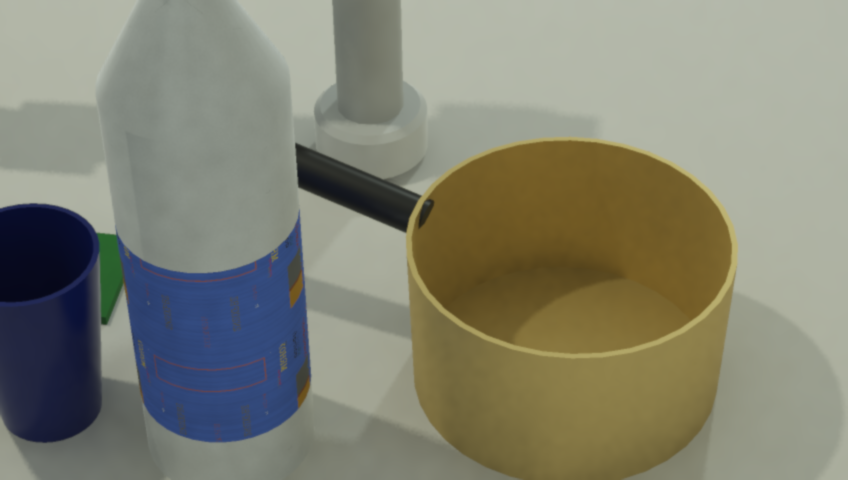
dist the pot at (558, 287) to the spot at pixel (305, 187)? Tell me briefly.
Approximately 16.5 cm.
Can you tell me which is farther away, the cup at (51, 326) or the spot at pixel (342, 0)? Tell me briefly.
The more distant is the spot at pixel (342, 0).
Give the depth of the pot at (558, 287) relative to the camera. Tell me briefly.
About 114.3 cm.
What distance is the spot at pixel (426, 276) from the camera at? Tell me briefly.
I'd estimate 109.3 cm.
